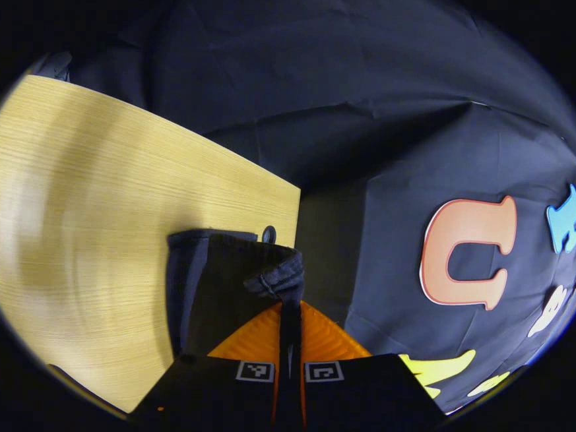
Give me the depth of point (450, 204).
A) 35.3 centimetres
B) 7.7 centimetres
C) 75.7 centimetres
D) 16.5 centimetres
A)

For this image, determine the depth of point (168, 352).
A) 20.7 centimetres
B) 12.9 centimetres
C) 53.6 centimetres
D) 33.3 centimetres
A)

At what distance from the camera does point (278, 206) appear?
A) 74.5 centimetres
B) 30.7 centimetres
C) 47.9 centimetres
C)

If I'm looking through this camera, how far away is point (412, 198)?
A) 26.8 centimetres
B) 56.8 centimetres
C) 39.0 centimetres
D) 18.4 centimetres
C)

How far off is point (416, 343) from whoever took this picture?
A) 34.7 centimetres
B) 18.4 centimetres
A)

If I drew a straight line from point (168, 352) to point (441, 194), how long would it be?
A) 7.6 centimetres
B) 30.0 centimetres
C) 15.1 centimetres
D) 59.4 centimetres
D)

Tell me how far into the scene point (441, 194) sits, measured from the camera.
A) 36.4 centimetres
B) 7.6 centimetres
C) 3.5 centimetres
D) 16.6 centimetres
A)

